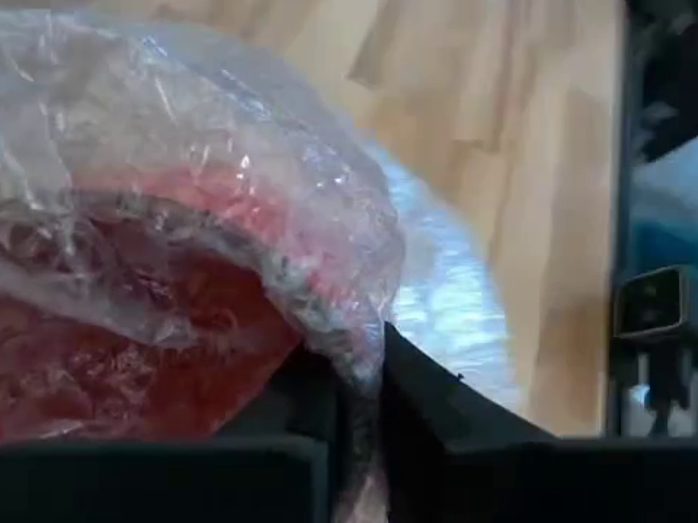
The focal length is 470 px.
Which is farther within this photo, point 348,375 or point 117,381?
point 117,381

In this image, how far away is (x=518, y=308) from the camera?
31.3 centimetres

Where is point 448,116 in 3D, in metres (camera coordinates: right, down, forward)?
(0.074, -0.109, 0.362)

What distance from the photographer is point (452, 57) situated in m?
0.39

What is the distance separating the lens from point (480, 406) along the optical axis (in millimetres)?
69

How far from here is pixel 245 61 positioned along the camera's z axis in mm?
310

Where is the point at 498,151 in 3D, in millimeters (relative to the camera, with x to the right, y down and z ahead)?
(111, -83, 365)

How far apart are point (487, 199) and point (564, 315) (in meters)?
0.09

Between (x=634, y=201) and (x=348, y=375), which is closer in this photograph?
(x=348, y=375)

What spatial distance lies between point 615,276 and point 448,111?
171 mm

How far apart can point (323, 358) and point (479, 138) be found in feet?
1.04

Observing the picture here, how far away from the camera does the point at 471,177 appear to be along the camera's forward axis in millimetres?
345

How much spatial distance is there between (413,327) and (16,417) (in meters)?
0.21

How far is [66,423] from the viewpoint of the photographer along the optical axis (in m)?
0.10

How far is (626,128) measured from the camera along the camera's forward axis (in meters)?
0.42

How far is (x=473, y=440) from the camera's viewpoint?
2.26 inches

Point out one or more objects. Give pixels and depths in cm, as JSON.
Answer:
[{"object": "red mug", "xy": [61, 334], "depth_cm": 10.1}]

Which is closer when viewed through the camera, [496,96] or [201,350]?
[201,350]
